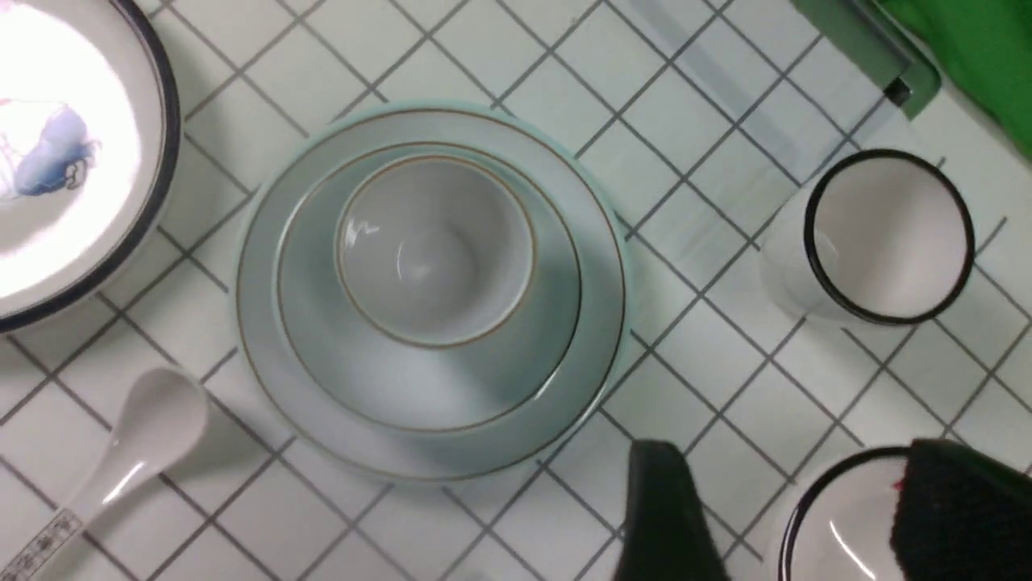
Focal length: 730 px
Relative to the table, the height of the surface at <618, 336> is 0.8 inches.
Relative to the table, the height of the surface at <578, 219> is 0.9 inches.
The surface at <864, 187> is 2.6 inches above the table.
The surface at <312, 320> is 1.5 inches above the table.
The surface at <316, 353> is 1.7 inches above the table.
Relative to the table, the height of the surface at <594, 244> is 0.9 inches.
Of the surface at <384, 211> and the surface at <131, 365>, the surface at <384, 211> is higher.
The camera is 13.9 inches above the table.
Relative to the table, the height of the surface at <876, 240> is 2.1 inches.
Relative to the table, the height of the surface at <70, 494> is 0.0 inches.
